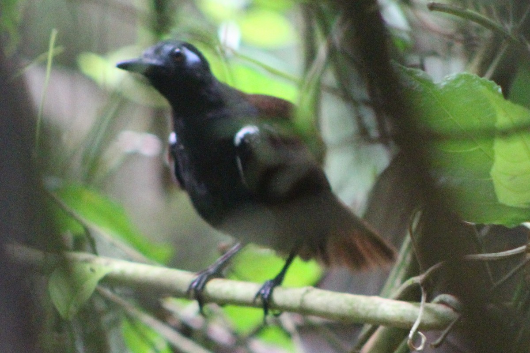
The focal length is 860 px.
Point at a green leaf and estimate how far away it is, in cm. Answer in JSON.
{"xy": [109, 219], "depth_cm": 39.1}
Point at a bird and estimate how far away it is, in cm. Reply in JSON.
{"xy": [252, 171], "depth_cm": 34.7}
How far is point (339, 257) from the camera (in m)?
0.375
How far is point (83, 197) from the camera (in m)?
0.384
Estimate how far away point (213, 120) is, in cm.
36.2
